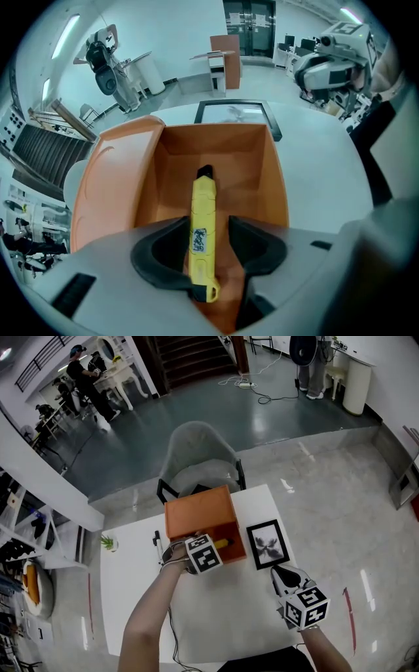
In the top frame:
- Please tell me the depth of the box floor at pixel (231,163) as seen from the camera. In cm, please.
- 13.6 cm
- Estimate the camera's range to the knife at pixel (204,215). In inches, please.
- 3.8 in
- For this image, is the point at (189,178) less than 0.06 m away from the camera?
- no
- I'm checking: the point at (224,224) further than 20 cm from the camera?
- no
